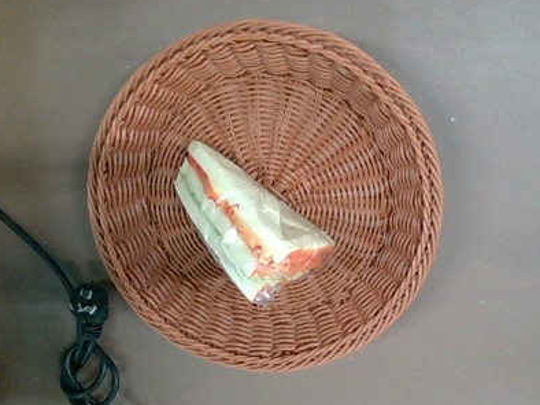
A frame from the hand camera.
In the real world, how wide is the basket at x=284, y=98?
29.0 centimetres.
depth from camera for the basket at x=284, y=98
44.7 centimetres.
